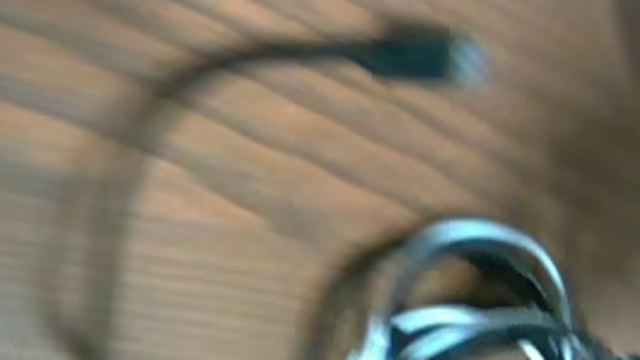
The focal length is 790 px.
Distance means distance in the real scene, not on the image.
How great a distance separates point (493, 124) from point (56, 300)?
0.521ft

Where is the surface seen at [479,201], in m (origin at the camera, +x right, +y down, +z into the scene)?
(0.051, 0.008, 0.282)

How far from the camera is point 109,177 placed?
7.69 inches

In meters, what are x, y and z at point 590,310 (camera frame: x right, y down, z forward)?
(0.102, 0.052, 0.331)

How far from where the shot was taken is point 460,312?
280 millimetres

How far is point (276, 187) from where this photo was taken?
9.00 inches

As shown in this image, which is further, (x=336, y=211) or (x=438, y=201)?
(x=438, y=201)

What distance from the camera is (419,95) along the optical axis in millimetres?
258

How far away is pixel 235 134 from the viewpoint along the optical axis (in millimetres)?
217

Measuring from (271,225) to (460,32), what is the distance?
0.088 metres

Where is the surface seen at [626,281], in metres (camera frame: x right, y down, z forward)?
(0.118, 0.041, 0.342)

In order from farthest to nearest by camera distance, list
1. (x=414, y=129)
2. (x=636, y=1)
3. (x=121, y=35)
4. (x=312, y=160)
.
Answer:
1. (x=636, y=1)
2. (x=414, y=129)
3. (x=312, y=160)
4. (x=121, y=35)

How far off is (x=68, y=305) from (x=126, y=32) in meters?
0.071

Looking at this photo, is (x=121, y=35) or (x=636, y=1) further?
(x=636, y=1)

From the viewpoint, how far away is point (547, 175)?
301 millimetres

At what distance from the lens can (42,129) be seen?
7.17 inches

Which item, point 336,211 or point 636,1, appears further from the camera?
point 636,1

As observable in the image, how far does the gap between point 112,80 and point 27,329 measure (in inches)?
2.61

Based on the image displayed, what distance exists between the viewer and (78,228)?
19.1 centimetres

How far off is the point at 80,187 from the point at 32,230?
0.054 ft

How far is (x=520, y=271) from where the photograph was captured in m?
0.297

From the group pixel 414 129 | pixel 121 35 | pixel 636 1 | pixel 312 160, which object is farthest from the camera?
pixel 636 1
